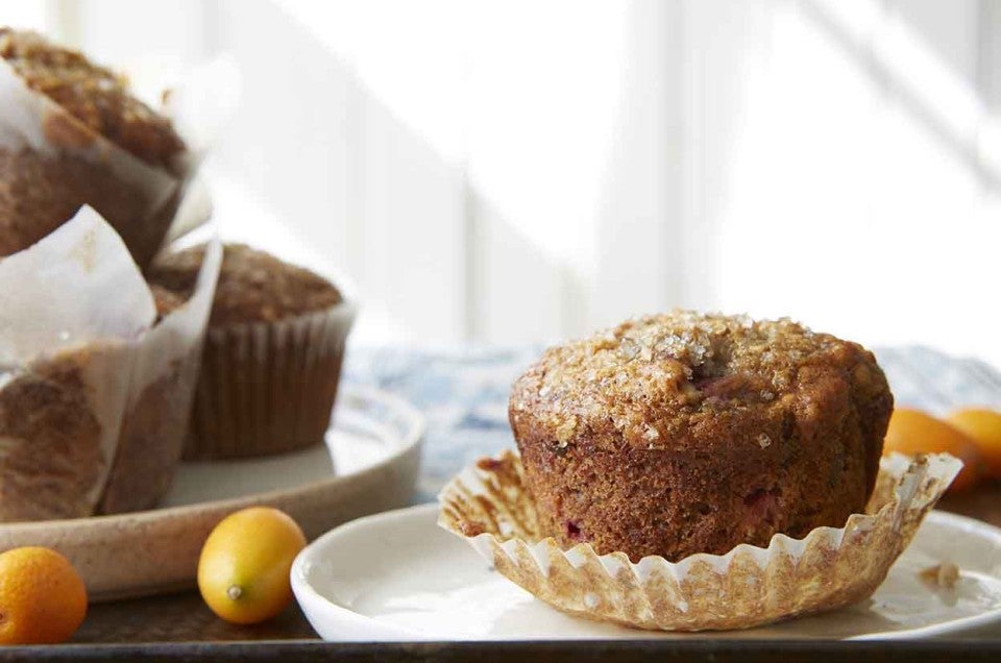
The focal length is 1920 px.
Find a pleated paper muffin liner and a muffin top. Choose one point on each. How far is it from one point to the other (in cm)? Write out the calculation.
Pleated paper muffin liner: at (697, 576), depth ≈ 36.0 cm
Muffin top: at (685, 379), depth ≈ 37.1 cm
Difference in the image plane ≈ 3.7 cm
Depth difference = 37.1 - 36.0 = 1.1 cm
Total distance = √(difference in the image plane² + depth difference²) = √(3.7² + 1.1²) = 3.9 cm
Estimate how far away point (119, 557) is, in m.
0.42
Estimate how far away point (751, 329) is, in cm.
38.6
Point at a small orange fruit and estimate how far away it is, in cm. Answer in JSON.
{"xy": [249, 564], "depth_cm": 39.2}
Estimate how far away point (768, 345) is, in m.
0.38
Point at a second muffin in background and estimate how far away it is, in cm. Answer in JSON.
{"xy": [262, 352], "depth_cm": 55.5}
